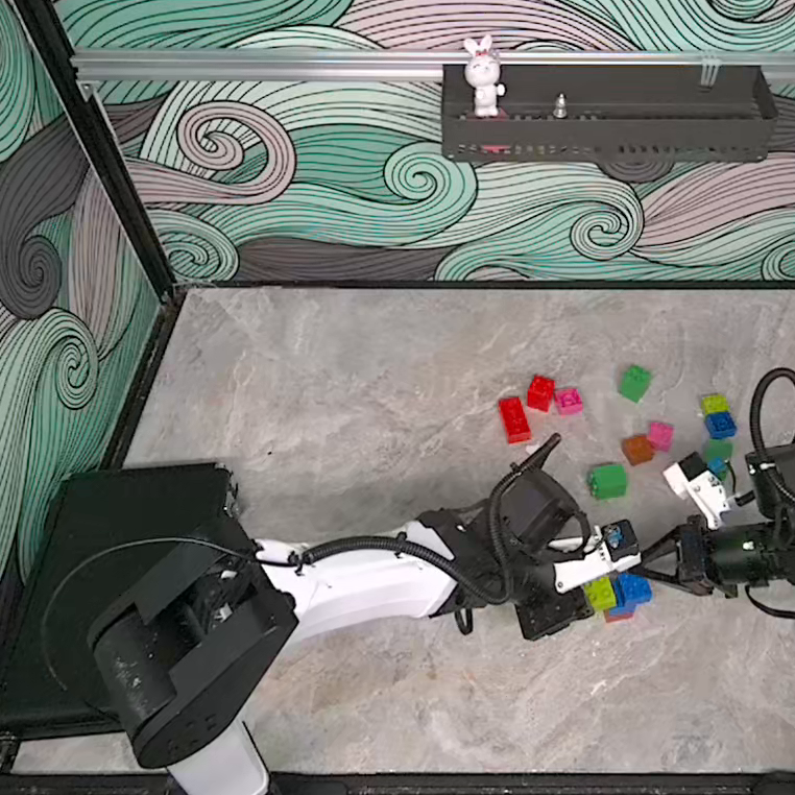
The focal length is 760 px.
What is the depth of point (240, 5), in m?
0.937
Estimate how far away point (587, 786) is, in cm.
78.1
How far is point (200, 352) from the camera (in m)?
1.150
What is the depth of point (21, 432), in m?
0.910
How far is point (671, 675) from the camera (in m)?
0.846
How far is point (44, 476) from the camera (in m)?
0.951
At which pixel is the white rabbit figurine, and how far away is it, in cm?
(482, 66), 90.6 cm
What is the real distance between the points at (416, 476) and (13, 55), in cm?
70.4
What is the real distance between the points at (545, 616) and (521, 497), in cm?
15.4
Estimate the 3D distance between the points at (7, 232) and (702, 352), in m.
0.932
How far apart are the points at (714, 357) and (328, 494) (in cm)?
59.9
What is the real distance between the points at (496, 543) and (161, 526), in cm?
45.2
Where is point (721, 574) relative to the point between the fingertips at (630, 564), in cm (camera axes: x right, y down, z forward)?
7.8, -1.1, -7.2
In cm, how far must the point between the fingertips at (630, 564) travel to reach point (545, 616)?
12.8
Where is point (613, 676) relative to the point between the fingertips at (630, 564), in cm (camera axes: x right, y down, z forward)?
-1.7, 12.7, 0.9
